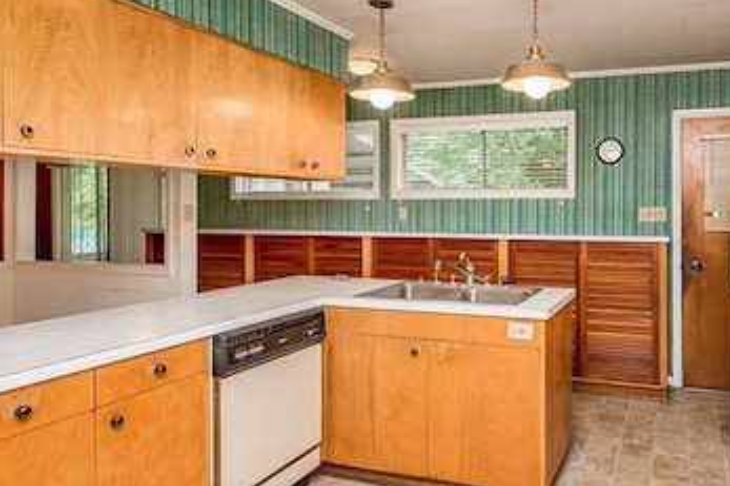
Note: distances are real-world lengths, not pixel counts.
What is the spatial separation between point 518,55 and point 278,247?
9.68ft

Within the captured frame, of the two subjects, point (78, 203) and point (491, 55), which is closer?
point (491, 55)

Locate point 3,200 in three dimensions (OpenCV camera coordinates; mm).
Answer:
(-2746, -342, 5164)

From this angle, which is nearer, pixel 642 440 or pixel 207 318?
pixel 207 318

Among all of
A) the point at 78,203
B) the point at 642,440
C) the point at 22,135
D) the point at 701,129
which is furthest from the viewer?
the point at 78,203

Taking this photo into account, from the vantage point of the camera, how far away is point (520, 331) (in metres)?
2.46

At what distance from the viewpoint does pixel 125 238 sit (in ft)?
16.1

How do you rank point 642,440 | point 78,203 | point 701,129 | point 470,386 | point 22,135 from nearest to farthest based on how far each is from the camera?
point 22,135 → point 470,386 → point 642,440 → point 701,129 → point 78,203

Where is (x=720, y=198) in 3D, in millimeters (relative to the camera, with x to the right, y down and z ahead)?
(2694, -335, 3804)

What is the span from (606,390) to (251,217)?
3.81 m

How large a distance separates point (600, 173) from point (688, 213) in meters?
0.76

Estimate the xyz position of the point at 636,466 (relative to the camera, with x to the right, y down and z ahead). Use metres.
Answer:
(1.47, 1.22, 2.84)

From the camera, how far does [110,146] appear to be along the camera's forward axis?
8.08ft

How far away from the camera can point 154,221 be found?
4813 mm

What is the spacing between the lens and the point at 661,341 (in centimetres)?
389

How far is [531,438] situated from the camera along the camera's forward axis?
2.48 m

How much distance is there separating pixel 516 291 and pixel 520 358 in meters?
0.65

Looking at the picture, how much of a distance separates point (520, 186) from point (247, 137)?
246 centimetres

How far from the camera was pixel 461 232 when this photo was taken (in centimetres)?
489

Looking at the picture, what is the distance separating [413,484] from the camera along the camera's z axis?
9.26 feet

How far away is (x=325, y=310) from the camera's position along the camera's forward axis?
298cm

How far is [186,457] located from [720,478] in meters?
2.51

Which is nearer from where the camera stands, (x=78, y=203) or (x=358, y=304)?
(x=358, y=304)
